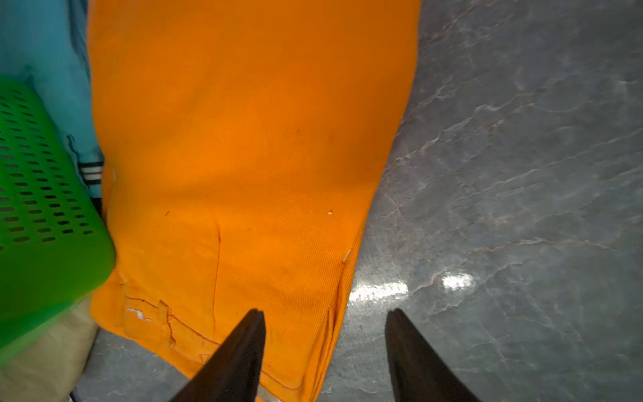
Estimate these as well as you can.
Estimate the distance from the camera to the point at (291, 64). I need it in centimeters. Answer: About 13.6cm.
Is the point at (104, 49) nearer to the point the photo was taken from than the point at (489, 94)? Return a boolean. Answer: false
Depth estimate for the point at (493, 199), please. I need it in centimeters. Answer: Maybe 14.5cm.
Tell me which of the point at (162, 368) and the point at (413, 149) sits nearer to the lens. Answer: The point at (413, 149).
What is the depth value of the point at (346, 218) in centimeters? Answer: I'd estimate 15.1cm.
